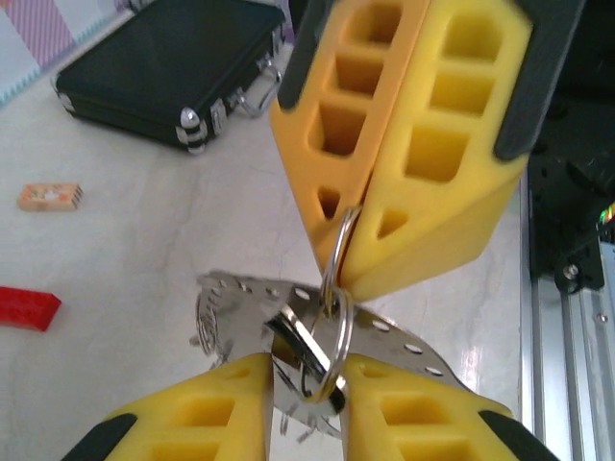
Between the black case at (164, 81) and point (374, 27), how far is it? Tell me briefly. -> About 17.9in.
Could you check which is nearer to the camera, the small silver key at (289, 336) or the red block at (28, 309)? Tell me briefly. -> Looks like the small silver key.
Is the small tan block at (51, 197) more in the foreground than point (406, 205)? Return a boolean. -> False
